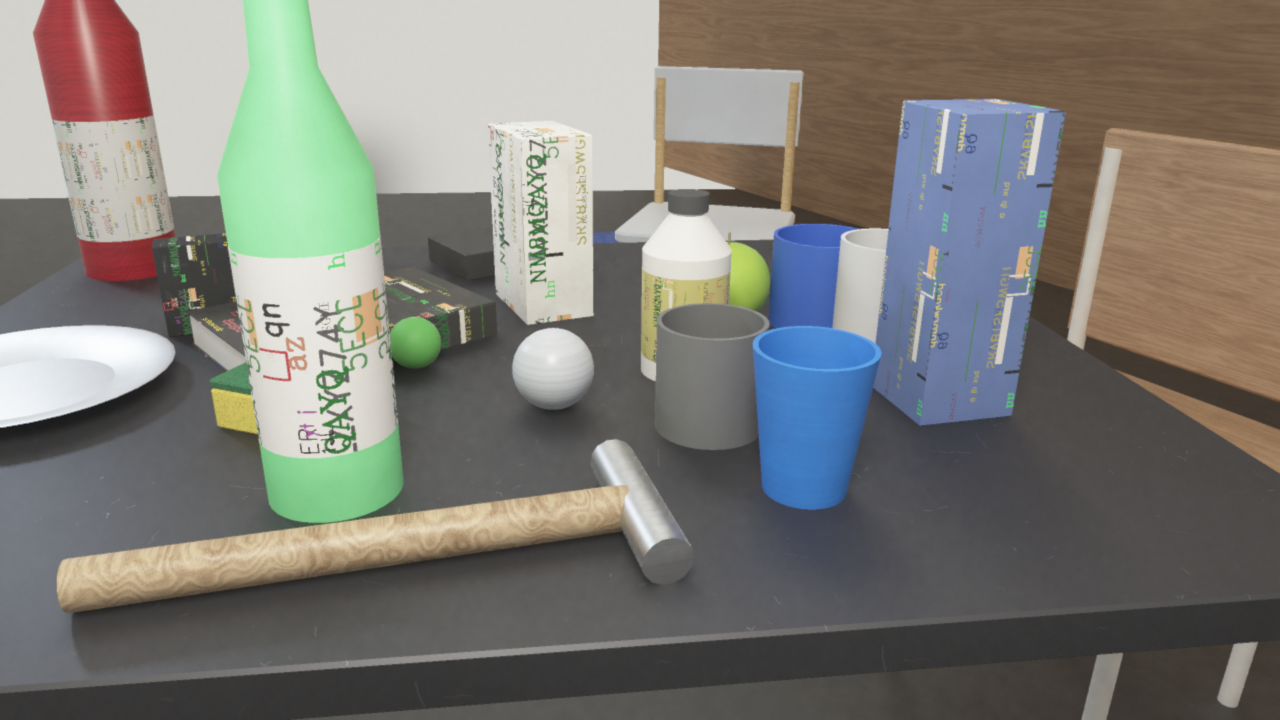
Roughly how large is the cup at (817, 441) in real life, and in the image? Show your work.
Actual span ~ 10.7 cm
Endpoints: (817, 326), (817, 508)
Span in pixels = 508 - 326 = 182 px
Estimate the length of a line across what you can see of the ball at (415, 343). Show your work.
Actual span ~ 3.9 cm
Endpoints: (415, 317), (415, 368)
Span in pixels = 368 - 317 = 51 px
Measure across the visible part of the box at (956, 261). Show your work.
Actual span ~ 9.8 cm
Endpoints: (886, 249), (1035, 275)
Span in pixels = sqrt((1035 - 886)**2 + (275 - 249)**2) = 151 px
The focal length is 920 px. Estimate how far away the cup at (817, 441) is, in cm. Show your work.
Distance = focal length * actual span / span in pixels = 920 * 10.7 / 182 = 54.1 cm
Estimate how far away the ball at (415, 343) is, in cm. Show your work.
Distance = focal length * actual span / span in pixels = 920 * 3.9 / 51 = 70.4 cm
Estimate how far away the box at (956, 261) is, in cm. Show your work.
Distance = focal length * actual span / span in pixels = 920 * 9.8 / 151 = 59.7 cm
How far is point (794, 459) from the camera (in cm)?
51.1
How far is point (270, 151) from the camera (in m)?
0.436
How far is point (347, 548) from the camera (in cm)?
44.8
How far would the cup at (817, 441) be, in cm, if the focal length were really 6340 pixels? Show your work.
Distance = focal length * actual span / span in pixels = 6340 * 10.7 / 182 = 372.7 cm
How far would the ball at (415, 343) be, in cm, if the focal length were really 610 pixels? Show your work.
Distance = focal length * actual span / span in pixels = 610 * 3.9 / 51 = 46.6 cm
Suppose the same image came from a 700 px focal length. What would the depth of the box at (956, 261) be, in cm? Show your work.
Distance = focal length * actual span / span in pixels = 700 * 9.8 / 151 = 45.4 cm
